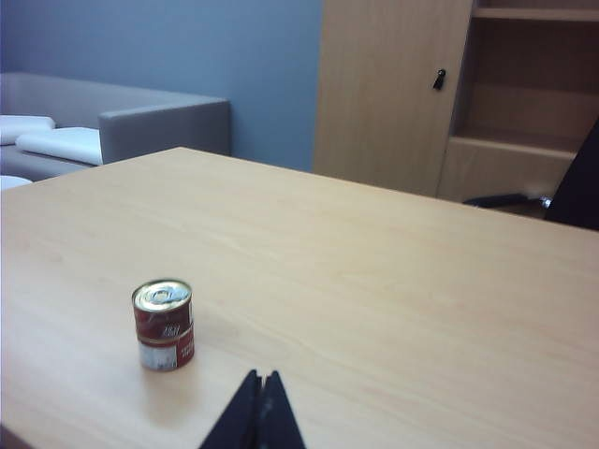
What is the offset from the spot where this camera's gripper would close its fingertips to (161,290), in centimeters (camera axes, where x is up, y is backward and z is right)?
(-2.8, -31.9, -13.1)

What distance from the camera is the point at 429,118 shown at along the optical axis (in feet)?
5.161

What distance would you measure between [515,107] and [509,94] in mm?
62

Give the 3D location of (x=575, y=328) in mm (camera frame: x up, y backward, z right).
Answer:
(-129, -521, 329)

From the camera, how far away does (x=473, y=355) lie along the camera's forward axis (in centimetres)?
46.3

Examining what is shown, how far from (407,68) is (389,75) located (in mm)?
69

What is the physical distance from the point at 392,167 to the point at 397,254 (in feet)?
3.534

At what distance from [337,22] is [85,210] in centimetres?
123.5

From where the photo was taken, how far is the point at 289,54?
7.856 feet

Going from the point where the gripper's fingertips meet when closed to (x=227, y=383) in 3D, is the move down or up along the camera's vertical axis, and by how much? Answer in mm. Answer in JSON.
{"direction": "down", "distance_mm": 115}

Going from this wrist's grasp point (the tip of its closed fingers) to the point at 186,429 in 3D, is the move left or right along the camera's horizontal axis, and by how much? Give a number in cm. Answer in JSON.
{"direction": "left", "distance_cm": 8.9}

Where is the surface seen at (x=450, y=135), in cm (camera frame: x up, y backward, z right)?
(33.2, -161.1, 55.0)

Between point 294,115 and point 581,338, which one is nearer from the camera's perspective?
point 581,338

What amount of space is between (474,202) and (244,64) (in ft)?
5.551

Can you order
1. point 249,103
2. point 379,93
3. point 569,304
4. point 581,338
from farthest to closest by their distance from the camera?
point 249,103 → point 379,93 → point 569,304 → point 581,338

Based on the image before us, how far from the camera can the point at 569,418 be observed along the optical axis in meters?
0.389

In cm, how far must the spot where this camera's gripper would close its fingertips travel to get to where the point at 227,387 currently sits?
33.1

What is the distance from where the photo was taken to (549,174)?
145.8cm

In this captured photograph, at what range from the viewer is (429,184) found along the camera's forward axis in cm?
165.5

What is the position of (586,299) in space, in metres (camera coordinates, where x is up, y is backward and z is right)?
(-0.105, -0.587, 0.387)

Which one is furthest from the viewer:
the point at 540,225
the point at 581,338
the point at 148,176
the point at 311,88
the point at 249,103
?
the point at 249,103

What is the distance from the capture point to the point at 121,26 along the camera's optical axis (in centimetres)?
283.8

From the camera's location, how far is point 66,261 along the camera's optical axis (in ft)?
1.956

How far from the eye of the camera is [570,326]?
1.720 ft

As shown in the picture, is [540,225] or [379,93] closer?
[540,225]

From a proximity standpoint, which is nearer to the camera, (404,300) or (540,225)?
(404,300)

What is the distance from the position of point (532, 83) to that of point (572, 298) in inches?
60.06
